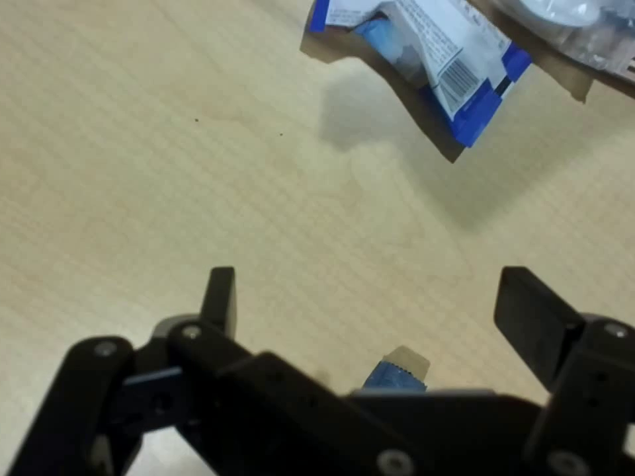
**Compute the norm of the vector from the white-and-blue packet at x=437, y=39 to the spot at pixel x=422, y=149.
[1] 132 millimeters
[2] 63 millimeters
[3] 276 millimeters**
2

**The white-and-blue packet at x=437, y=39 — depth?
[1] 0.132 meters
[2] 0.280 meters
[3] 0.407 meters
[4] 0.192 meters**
2

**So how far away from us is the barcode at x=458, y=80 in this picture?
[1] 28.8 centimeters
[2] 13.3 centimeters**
1

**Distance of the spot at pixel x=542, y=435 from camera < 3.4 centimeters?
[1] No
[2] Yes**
1

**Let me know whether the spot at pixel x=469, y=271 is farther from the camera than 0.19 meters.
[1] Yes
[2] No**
1

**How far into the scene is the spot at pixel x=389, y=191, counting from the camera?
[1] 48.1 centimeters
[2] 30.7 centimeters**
2

